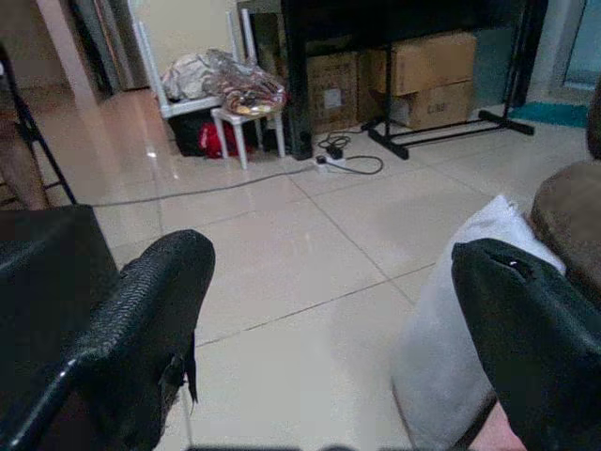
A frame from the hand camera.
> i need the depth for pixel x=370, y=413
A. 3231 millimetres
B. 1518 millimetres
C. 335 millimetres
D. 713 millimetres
D.
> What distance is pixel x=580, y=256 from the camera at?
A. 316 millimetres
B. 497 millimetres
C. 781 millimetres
B.
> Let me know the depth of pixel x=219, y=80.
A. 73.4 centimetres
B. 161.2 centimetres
B.
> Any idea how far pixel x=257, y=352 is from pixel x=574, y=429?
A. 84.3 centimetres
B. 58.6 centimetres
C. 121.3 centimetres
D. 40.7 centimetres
A.
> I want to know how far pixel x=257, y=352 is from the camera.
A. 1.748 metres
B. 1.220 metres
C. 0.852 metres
C.
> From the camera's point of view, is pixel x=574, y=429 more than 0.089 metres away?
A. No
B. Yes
A.
